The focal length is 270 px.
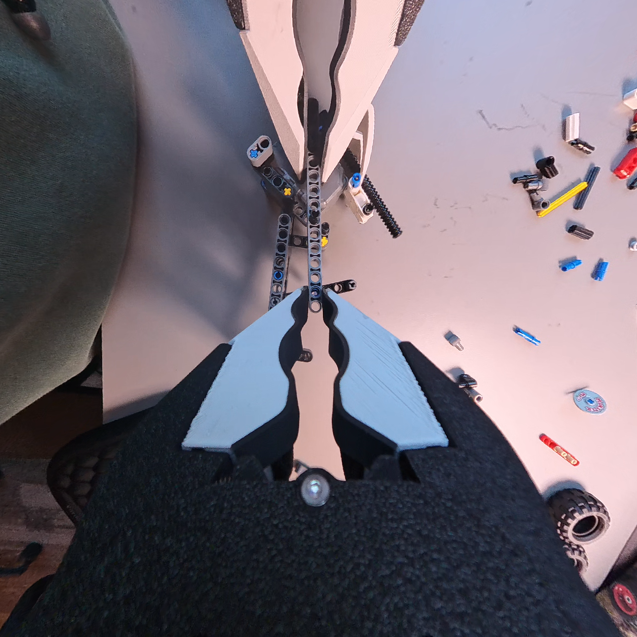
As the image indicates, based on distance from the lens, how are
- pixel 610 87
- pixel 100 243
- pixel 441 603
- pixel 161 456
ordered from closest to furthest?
pixel 441 603
pixel 161 456
pixel 100 243
pixel 610 87

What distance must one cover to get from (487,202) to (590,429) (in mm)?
256

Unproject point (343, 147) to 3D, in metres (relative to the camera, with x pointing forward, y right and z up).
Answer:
(0.140, 0.013, 0.090)

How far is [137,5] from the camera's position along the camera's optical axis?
0.552 feet

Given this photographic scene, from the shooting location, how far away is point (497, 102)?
193mm

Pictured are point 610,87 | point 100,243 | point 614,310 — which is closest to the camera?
point 100,243

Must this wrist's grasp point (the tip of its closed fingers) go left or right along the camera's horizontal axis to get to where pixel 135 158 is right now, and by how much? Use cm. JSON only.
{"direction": "left", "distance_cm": 12.9}

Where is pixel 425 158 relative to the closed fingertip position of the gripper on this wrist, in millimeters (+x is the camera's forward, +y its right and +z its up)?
(47, 80, 105)

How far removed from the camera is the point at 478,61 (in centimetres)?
18.6

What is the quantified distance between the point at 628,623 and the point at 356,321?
0.511 metres

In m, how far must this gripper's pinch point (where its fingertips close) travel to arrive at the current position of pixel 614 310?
0.278

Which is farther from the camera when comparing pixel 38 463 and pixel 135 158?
pixel 38 463

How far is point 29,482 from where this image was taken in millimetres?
1050

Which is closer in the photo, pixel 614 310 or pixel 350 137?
pixel 350 137

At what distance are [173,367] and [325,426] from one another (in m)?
0.146

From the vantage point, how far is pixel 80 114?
143 mm

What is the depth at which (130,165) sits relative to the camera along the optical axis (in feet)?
0.582

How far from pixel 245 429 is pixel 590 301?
31.1cm

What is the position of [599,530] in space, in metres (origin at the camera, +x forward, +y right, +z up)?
(0.273, 0.286, -0.216)

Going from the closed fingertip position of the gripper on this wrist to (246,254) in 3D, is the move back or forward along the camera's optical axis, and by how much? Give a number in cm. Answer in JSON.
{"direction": "forward", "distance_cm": 5.7}

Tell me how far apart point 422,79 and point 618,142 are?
0.160 metres

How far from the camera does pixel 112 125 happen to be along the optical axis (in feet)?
0.523

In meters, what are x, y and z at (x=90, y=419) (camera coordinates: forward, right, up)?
(0.302, -0.257, -0.114)

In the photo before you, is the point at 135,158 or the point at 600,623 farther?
the point at 135,158

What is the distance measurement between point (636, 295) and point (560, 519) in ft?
0.754

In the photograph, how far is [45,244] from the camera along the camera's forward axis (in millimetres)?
137

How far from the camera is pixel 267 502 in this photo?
0.050 metres
